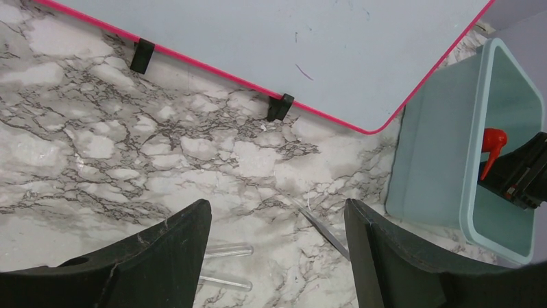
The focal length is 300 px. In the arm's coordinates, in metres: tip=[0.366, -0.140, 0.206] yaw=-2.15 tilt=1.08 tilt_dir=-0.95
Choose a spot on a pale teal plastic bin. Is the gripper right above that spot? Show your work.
Pale teal plastic bin: at (479, 94)
Spot straight below the gripper: (180, 201)
Gap right in the image ~ 0.338 m
Gap up in the image ~ 0.137 m
Image right, in the arm's axes = (cos(yaw), sin(yaw)) = (cos(-2.15), sin(-2.15)) = (-0.547, -0.837)
Image up, in the arm's axes = (-sin(yaw), cos(yaw)) = (0.837, -0.547)
Move = gap right * image right + gap up * image up = 0.338 * (-0.547, -0.837) + 0.137 * (0.837, -0.547) = (-0.070, -0.358) m
New position = tip + move = (0.366, -0.140) + (-0.070, -0.358) = (0.296, -0.498) m
Length of the move = sqrt((-0.070)**2 + (-0.358)**2) = 0.365 m
Lined up (within 0.02 m)? 0.365 >= 0.02, so no
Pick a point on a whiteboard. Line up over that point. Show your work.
Whiteboard: at (345, 54)
Spot straight below the gripper: (180, 201)
Gap right in the image ~ 0.146 m
Gap up in the image ~ 0.160 m
Image right, in the arm's axes = (cos(yaw), sin(yaw)) = (cos(-2.15), sin(-2.15)) = (-0.547, -0.837)
Image up, in the arm's axes = (-sin(yaw), cos(yaw)) = (0.837, -0.547)
Move = gap right * image right + gap up * image up = 0.146 * (-0.547, -0.837) + 0.160 * (0.837, -0.547) = (0.054, -0.210) m
New position = tip + move = (0.366, -0.140) + (0.054, -0.210) = (0.420, -0.350) m
Length of the move = sqrt(0.054**2 + (-0.210)**2) = 0.217 m
Lined up to begin with (within 0.02 m)? 0.217 >= 0.02, so no
